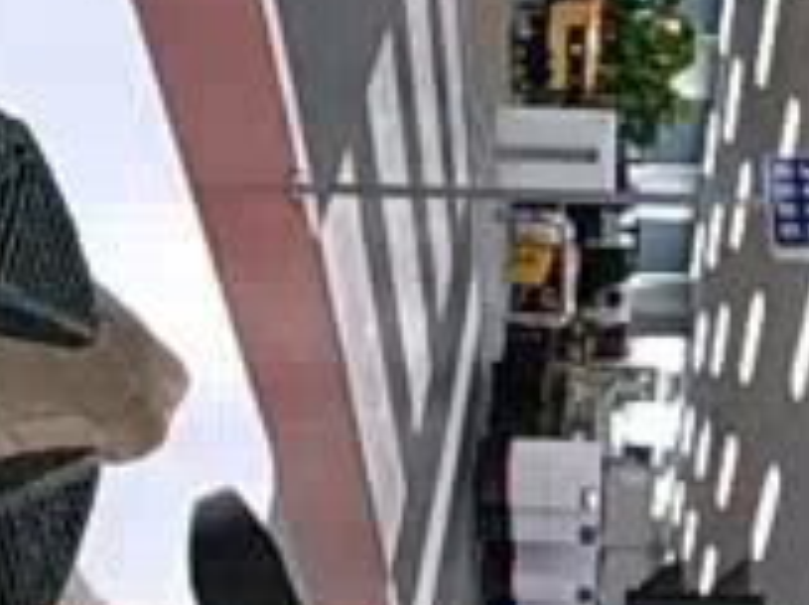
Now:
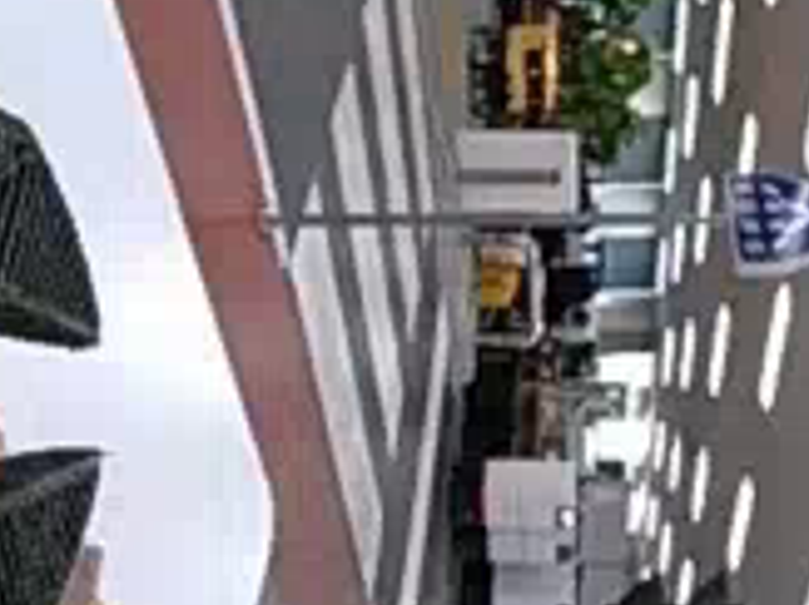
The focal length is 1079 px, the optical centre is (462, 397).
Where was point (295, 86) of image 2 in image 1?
[330, 56]
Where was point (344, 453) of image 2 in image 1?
[369, 430]
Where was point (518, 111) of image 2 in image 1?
[558, 88]
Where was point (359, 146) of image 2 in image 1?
[395, 118]
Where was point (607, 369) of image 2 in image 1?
[639, 352]
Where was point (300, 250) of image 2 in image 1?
[330, 221]
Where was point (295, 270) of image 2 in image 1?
[325, 240]
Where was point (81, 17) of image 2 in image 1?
out of view
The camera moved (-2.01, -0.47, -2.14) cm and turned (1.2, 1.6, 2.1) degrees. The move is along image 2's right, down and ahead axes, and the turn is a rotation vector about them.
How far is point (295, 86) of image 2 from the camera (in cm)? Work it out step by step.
In image 1: (330, 56)
Lens distortion: small
With the camera's turn undone = (330, 56) rotated by (-1.2, -1.6, -2.1) degrees = (288, 85)
Disparity in x = 288 - 295 = -7 px, too small to triangulate
Depth by eye ≈ 407.5 cm
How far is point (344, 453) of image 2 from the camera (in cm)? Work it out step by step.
In image 1: (369, 430)
Lens distortion: small
With the camera's turn undone = (369, 430) rotated by (-1.2, -1.6, -2.1) degrees = (340, 457)
Disparity in x = 340 - 344 = -4 px, too small to triangulate
Depth by eye ≈ 500.5 cm
